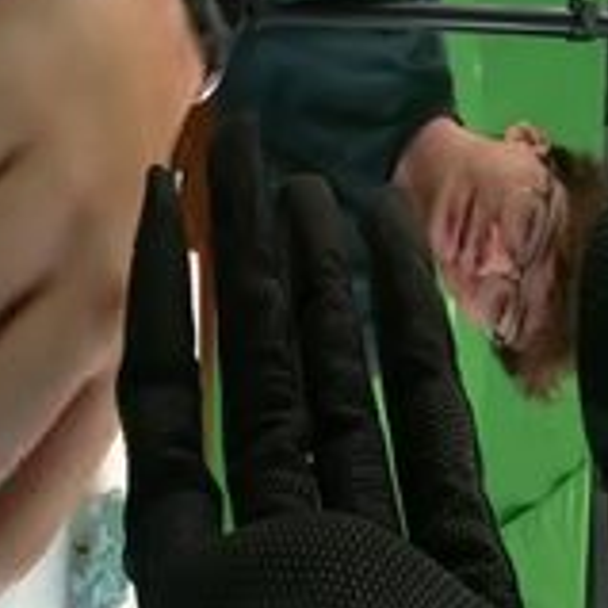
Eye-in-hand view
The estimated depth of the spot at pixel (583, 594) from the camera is 55.3 inches.
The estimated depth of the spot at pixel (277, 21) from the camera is 21.3 inches.
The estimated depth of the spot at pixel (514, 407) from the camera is 55.4 inches.
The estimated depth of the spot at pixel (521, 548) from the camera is 55.1 inches.
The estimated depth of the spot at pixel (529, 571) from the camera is 55.2 inches.
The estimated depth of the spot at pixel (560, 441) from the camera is 54.7 inches.
